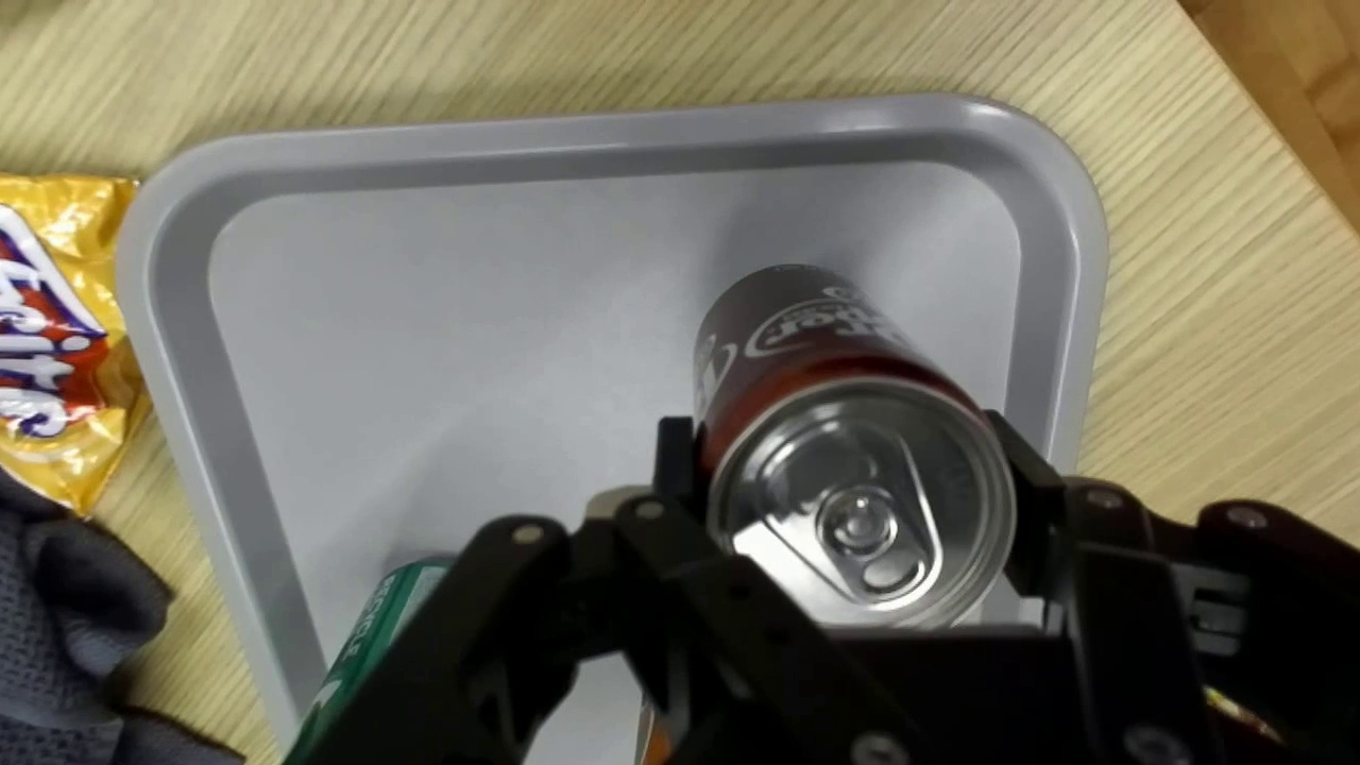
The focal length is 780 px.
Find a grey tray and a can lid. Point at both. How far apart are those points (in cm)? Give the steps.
Grey tray: at (418, 293), depth ≈ 26.3 cm
Can lid: at (862, 503), depth ≈ 13.7 cm
Offset in the image plane ≈ 13.2 cm
Depth offset = 26.3 - 13.7 = 12.6 cm
Straight-line distance = sqrt(offset in the image plane^2 + depth offset^2) = sqrt(13.2^2 + 12.6^2) = 18.2 cm
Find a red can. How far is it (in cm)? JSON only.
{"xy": [852, 460], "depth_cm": 13.7}
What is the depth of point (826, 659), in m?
0.084
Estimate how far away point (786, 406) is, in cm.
13.5
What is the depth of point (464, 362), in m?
0.272
